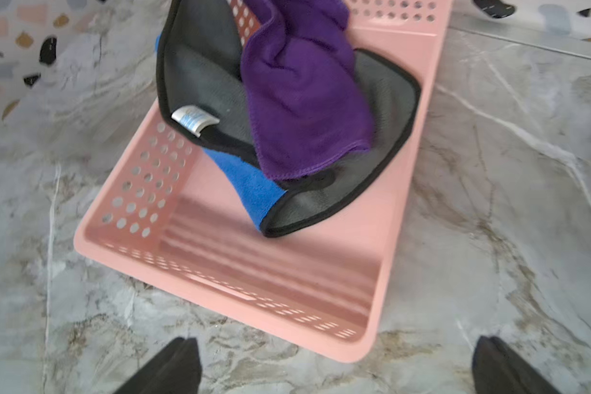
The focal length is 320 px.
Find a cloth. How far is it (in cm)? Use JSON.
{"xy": [311, 120], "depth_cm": 32.3}
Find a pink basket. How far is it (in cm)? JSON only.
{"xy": [167, 227], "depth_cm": 34.8}
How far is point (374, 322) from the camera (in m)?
0.200
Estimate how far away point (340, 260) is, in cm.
30.2
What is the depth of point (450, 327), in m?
0.263
